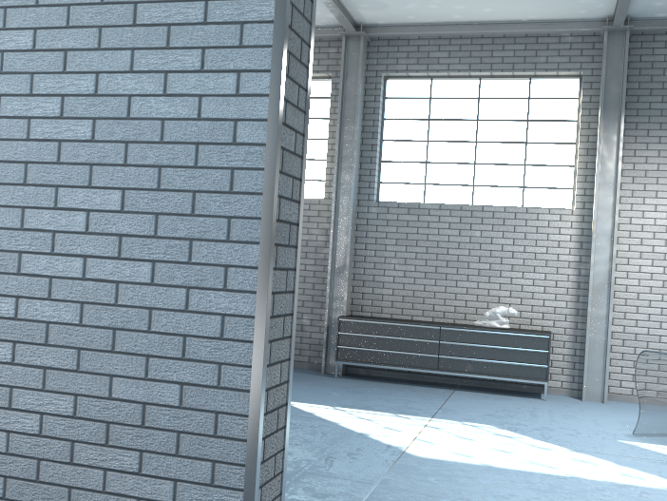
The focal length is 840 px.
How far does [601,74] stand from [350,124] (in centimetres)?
272

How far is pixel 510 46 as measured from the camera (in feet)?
31.2

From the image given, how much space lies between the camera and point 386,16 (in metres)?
9.32

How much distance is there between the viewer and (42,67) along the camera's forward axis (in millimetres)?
2638

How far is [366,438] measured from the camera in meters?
6.16

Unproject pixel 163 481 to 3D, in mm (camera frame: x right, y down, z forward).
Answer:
(-507, 691, 2492)

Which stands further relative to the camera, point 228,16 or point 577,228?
point 577,228

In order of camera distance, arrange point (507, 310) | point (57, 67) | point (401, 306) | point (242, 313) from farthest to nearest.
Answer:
point (401, 306), point (507, 310), point (57, 67), point (242, 313)

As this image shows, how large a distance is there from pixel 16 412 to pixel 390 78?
795cm

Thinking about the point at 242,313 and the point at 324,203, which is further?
the point at 324,203

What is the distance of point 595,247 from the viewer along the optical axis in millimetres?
9010

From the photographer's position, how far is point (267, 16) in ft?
8.07

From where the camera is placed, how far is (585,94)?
9.29 metres

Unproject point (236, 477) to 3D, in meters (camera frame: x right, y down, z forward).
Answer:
(-0.28, 0.66, 2.44)

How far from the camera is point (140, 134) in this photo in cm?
255

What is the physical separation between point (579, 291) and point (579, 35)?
276cm

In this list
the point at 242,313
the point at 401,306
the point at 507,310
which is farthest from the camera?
the point at 401,306

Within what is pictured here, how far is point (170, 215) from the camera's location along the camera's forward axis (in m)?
2.51

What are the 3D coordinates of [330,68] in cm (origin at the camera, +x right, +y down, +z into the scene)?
(-4, -215, 999)

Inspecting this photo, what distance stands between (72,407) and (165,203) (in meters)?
0.70

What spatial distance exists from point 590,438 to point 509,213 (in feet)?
10.6

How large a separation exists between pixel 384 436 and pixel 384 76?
5.04 metres
